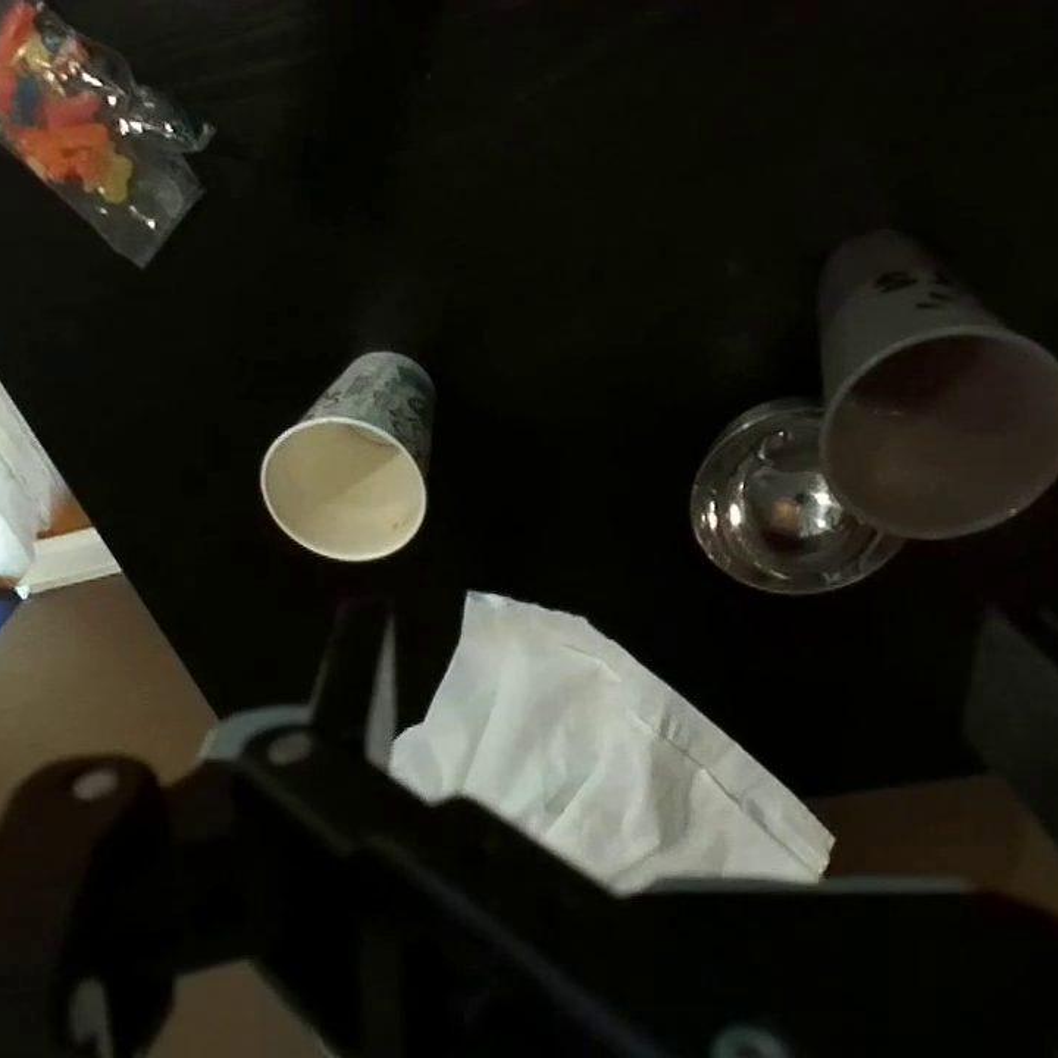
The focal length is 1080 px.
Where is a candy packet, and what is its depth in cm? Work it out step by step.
Position in the image: (69, 134)
Edge pixels: (36, 176), (124, 60)
Span in pixels = sqrt((124 - 36)^2 + (176 - 60)^2) = 146 px
Physical span ≈ 8.0 cm
Depth = focal length * physical span / span in pixels = 1080 * 8.0 / 146 = 59.2 cm
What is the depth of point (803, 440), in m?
0.589
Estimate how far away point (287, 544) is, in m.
0.730
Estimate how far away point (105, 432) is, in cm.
70.0
